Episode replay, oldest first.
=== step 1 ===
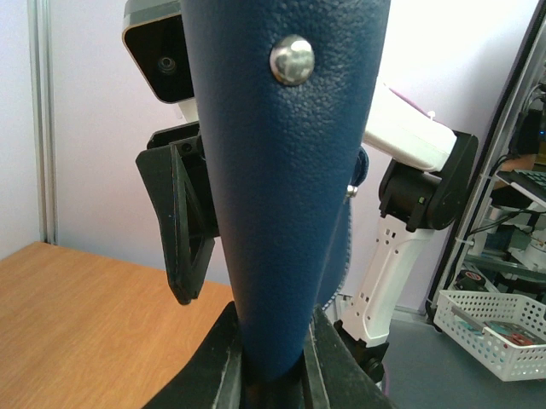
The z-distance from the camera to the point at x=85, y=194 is 838 mm.
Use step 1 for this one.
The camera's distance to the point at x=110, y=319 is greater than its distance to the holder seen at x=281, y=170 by 592 mm.
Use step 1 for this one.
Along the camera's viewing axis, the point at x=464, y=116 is 693 mm out.
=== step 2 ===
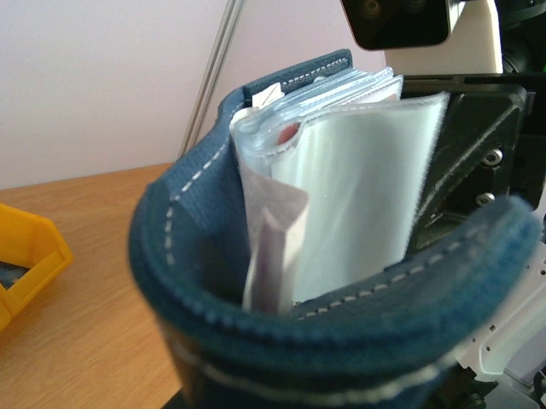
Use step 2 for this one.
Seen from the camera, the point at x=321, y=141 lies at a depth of 82 mm.
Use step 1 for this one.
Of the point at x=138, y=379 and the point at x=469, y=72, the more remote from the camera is the point at x=469, y=72.
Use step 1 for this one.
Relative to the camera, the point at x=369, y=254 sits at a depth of 819 mm.
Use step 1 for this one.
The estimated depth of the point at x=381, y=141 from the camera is 343 mm.
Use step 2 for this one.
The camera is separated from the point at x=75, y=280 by 490 mm.
